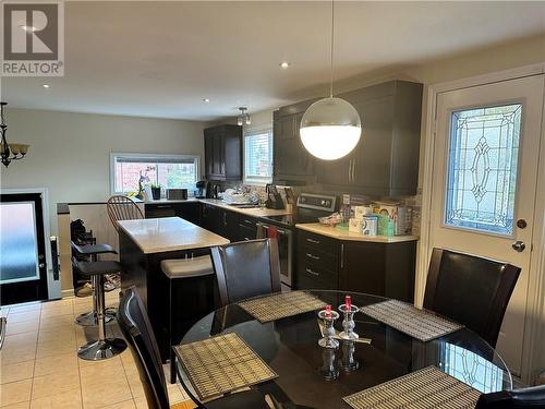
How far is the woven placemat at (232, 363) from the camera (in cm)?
125.7
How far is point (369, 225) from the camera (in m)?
3.13
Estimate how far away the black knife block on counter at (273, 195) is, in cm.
491.0
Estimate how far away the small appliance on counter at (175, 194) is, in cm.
632.8
